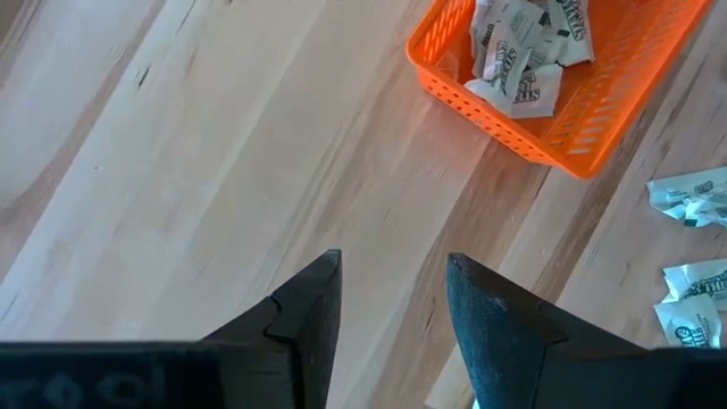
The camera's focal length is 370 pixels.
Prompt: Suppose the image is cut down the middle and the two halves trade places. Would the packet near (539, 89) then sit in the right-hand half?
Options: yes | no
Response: no

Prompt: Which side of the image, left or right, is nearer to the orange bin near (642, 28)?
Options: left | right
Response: right

